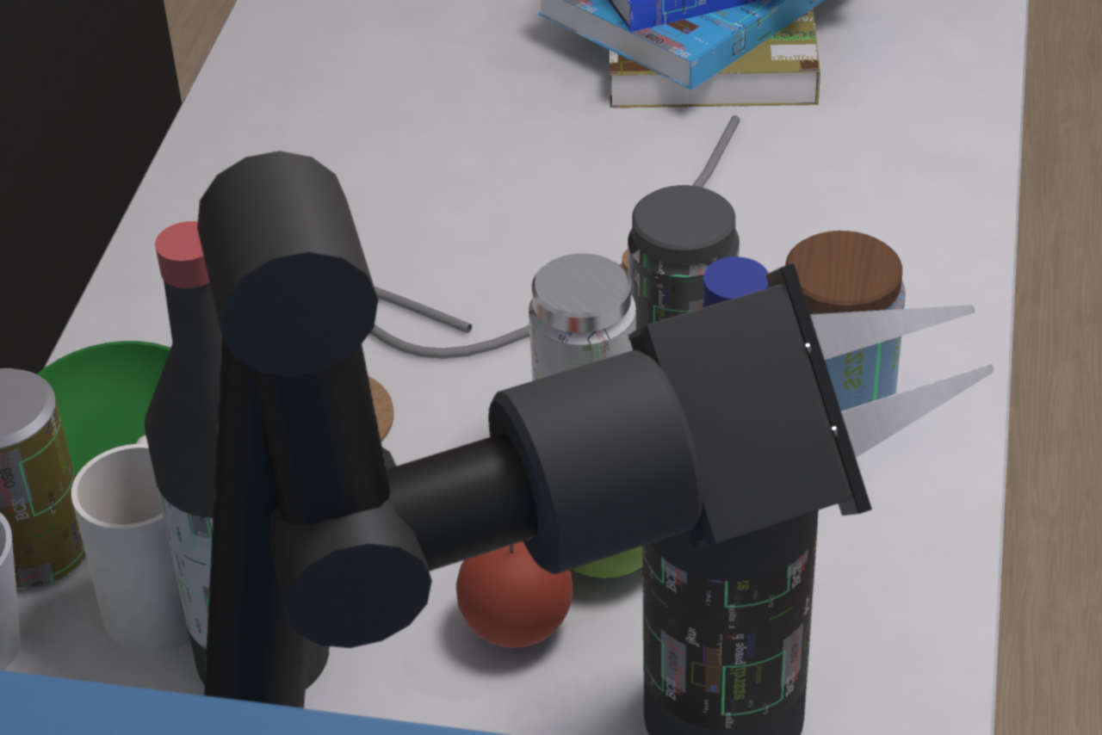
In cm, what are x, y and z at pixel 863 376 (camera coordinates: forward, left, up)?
(134.4, -18.9, -0.5)

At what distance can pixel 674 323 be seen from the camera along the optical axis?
85.3 cm

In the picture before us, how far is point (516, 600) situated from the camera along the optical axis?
1215 mm

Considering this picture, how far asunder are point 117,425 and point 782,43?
0.578m

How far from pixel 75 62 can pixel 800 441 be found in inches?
52.53

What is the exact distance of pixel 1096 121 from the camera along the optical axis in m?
2.995

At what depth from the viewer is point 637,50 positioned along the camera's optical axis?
5.325 ft

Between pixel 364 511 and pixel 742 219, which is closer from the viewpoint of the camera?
pixel 364 511

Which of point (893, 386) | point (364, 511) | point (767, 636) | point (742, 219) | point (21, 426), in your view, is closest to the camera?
point (364, 511)

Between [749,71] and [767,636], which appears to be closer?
[767,636]

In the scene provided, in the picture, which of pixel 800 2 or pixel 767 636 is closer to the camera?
pixel 767 636

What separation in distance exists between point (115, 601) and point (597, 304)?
1.040ft

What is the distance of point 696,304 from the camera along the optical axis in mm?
1323

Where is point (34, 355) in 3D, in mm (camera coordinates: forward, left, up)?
(2015, 469, 11)

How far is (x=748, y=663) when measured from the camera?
112.1 centimetres

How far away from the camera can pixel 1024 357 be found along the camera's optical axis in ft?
8.693

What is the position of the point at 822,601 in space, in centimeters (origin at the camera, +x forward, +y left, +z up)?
(127.3, -15.6, -13.4)

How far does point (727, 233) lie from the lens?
4.286 ft

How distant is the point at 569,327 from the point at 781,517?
41.4 cm

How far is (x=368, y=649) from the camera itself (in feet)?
4.128

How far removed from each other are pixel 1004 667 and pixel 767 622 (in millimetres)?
1261

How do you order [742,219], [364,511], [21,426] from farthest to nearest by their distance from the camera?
[742,219]
[21,426]
[364,511]

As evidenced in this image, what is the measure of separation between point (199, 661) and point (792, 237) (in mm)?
528
